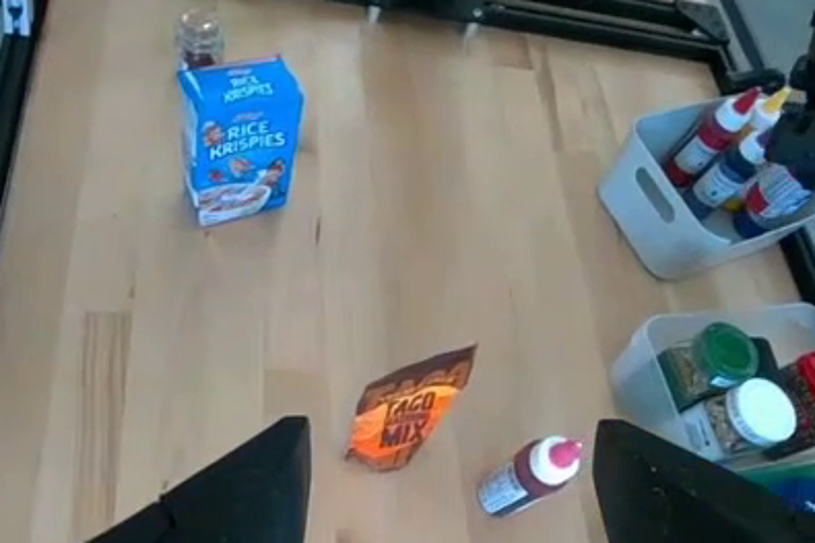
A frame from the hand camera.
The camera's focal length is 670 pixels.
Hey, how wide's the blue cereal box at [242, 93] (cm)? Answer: roughly 7.8 cm
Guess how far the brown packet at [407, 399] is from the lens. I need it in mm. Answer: Depth: 414 mm.
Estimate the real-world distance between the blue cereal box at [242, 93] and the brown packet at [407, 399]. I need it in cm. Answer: Approximately 22.4 cm.
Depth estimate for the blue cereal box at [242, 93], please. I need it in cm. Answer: Close to 43.3 cm.
